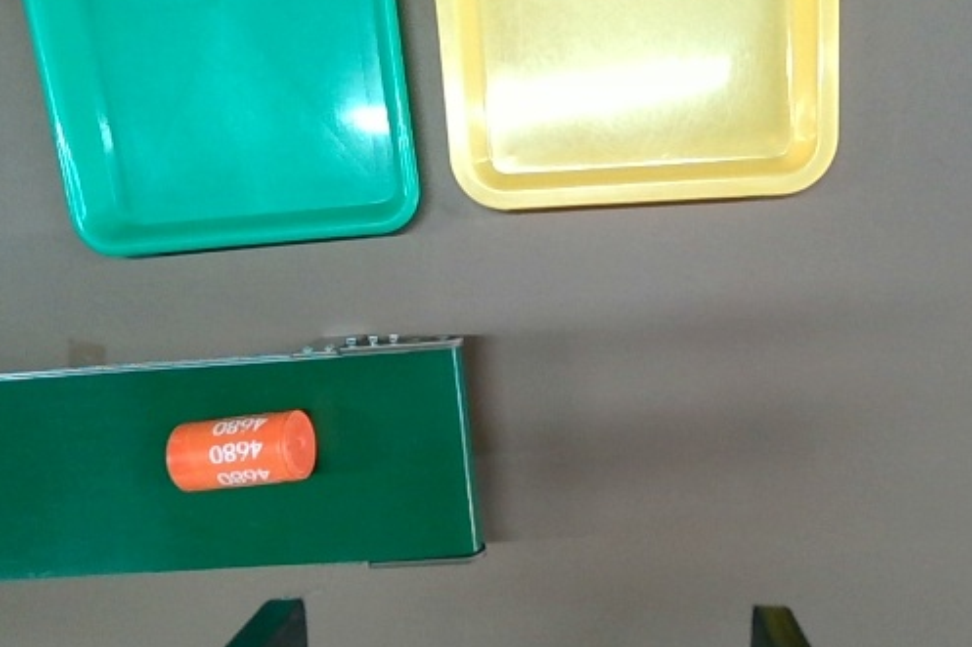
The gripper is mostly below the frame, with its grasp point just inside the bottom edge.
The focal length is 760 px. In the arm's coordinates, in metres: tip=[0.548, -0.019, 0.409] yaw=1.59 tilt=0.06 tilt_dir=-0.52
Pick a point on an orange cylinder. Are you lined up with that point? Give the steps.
Orange cylinder: pixel (265, 448)
Spot straight below the gripper: (583, 336)
Offset right in the picture: about -0.206 m
Offset up in the picture: about -0.058 m
Picture right, in the arm's axes = (cos(yaw), sin(yaw)) = (cos(1.59), sin(1.59)) = (-0.019, 1.000)
Picture up, in the arm's axes = (-sin(yaw), cos(yaw)) = (-1.000, -0.019)
Move = offset right * picture right + offset up * picture up = -0.206 * (-0.019, 1.000) + (-0.058) * (-1.000, -0.019) = (0.062, -0.205) m
Goal = tip + move = (0.548, -0.019) + (0.062, -0.205) = (0.610, -0.224) m
Length of the move = sqrt(0.062^2 + (-0.205)^2) = 0.214 m
Lined up (within 0.02 m)? 0.214 >= 0.02, so no
